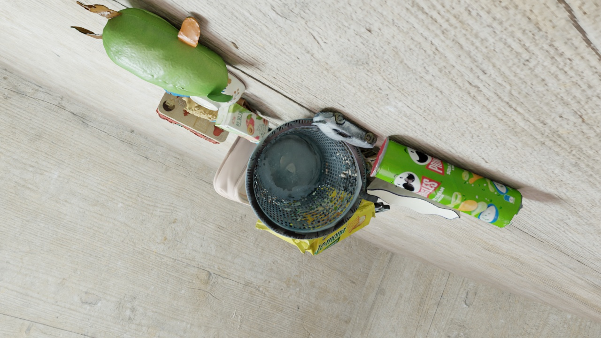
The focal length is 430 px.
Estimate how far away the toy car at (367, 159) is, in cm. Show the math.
Opposite edges: (353, 146), (369, 170)
True span parallel to the image plane ≈ 5.5 cm
Span in pixels = √((369 - 353)² + (170 - 146)²) = 29 px
Depth = focal length × true span / span in pixels = 430 × 5.5 / 29 = 81.6 cm
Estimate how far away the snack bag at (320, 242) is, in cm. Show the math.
Opposite edges: (255, 227), (373, 204)
True span parallel to the image plane ≈ 26.8 cm
Span in pixels = √((373 - 255)² + (227 - 204)²) = 120 px
Depth = focal length × true span / span in pixels = 430 × 26.8 / 120 = 96.0 cm
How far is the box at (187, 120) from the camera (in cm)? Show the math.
Opposite edges: (159, 102), (228, 135)
True span parallel to the image plane ≈ 18.0 cm
Span in pixels = √((228 - 159)² + (135 - 102)²) = 76 px
Depth = focal length × true span / span in pixels = 430 × 18.0 / 76 = 101.8 cm
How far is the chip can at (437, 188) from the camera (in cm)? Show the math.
Opposite edges: (376, 155), (517, 213)
True span parallel to the image plane ≈ 25.3 cm
Span in pixels = √((517 - 376)² + (213 - 155)²) = 152 px
Depth = focal length × true span / span in pixels = 430 × 25.3 / 152 = 71.6 cm
